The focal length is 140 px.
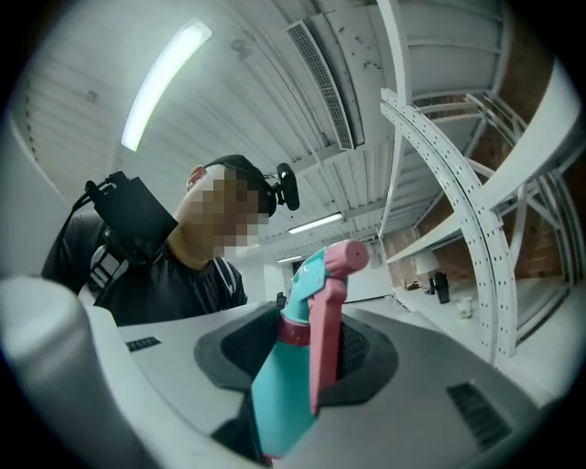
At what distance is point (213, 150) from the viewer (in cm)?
140.4

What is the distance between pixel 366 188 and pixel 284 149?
191.4 cm

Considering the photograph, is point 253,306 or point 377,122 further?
point 377,122

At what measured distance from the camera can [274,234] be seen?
4351 mm

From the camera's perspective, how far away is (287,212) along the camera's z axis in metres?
3.19

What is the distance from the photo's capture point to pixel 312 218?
3.67 metres

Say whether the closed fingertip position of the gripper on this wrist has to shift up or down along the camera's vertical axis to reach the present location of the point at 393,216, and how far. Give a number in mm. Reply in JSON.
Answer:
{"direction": "up", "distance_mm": 269}

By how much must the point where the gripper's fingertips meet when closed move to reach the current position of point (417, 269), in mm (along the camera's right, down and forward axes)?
(1078, 246, 860)

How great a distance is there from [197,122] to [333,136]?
1.60 metres

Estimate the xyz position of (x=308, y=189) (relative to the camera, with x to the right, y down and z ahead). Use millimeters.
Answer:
(218, -860, 2463)

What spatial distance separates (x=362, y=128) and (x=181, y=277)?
173.6cm

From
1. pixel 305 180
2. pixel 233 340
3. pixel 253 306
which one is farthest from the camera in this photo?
pixel 305 180

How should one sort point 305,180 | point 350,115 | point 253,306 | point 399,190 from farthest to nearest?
point 305,180, point 350,115, point 399,190, point 253,306

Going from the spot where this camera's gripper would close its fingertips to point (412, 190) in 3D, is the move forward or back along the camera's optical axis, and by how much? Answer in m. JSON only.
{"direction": "forward", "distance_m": 0.781}

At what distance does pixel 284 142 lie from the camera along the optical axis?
151.6 centimetres

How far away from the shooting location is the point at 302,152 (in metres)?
1.70

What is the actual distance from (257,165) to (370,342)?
6.930 feet

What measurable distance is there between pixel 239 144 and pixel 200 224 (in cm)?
168.9

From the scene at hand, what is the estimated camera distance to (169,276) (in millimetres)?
223

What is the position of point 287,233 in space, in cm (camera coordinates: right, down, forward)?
(-29.1, -8.3, 433.1)

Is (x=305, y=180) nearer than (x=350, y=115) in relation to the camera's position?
No

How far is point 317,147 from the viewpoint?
5.431 feet

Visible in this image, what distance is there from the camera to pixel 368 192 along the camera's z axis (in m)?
2.79

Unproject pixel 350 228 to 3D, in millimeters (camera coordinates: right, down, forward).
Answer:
(1969, -264, 4845)

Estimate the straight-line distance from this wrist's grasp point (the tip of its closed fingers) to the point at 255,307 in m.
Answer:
0.03

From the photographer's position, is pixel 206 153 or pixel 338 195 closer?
pixel 206 153

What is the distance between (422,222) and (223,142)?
289.2 centimetres
